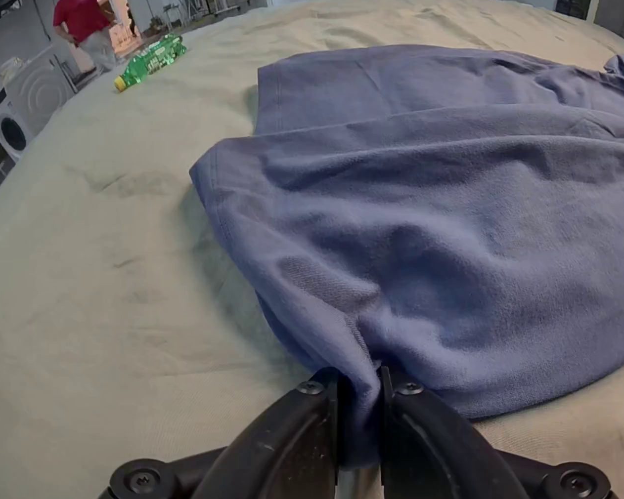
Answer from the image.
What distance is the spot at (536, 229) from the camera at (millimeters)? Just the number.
107
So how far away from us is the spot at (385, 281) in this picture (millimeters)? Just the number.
115
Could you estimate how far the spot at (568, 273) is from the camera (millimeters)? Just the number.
92
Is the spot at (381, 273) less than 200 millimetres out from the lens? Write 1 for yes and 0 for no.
1
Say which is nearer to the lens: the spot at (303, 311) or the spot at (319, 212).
spot at (303, 311)
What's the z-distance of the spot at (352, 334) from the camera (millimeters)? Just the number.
102
